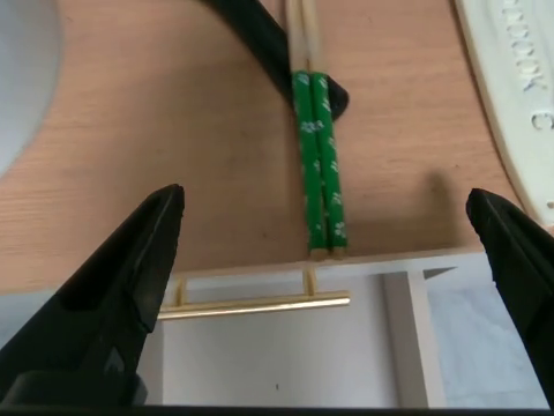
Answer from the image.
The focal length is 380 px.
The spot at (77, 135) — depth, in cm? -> approx. 19 centimetres
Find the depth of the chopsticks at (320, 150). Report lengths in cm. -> approx. 17 centimetres
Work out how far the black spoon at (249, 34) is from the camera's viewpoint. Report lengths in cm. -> approx. 19 centimetres
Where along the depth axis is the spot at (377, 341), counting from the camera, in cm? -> approx. 53 centimetres
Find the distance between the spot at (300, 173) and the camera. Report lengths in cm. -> approx. 18 centimetres
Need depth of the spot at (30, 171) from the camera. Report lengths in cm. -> approx. 19 centimetres
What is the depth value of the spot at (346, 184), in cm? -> approx. 18 centimetres
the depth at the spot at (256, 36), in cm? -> approx. 19 centimetres
